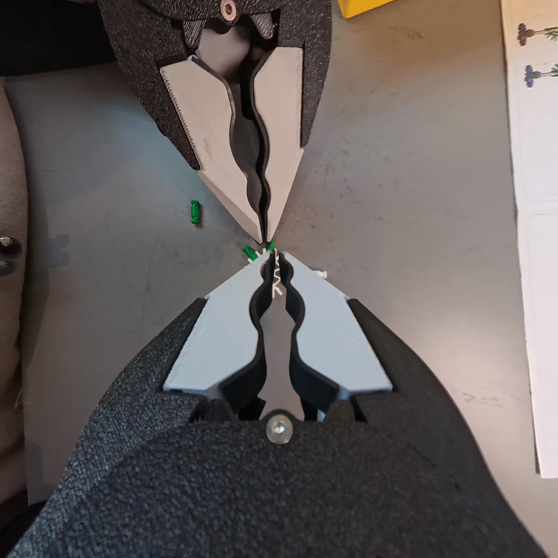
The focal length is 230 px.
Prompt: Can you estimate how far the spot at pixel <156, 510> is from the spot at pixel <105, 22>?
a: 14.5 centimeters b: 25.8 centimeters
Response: a

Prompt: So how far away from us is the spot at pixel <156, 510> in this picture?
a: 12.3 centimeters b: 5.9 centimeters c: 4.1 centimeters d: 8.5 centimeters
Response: c

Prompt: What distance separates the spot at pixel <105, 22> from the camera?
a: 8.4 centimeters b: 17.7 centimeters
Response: a

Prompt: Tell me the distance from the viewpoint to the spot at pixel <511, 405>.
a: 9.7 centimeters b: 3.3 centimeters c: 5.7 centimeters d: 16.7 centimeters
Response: d

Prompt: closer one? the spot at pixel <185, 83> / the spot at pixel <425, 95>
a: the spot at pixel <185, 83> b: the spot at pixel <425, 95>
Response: a

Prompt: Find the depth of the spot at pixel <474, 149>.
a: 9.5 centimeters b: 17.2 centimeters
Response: b

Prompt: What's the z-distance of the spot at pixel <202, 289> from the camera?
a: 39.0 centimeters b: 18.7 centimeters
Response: b

